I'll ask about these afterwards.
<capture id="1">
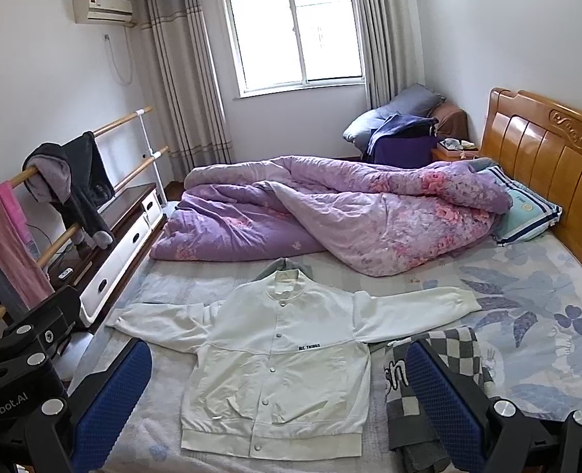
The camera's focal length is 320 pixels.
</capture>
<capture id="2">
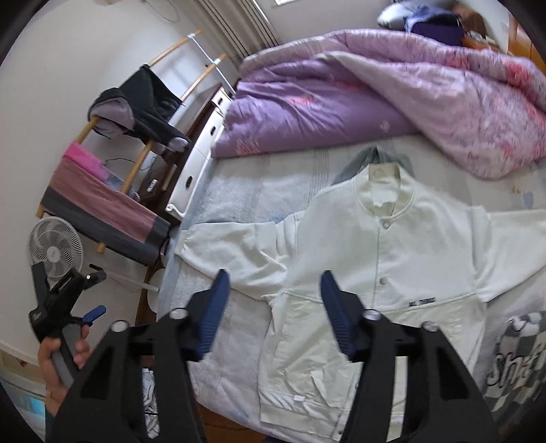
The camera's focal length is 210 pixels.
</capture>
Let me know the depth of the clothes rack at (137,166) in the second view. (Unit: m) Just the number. 1.19
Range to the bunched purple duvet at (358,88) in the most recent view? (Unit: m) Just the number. 0.61
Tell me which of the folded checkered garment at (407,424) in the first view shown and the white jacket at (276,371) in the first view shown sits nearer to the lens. folded checkered garment
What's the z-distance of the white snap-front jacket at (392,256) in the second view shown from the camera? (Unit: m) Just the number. 0.43
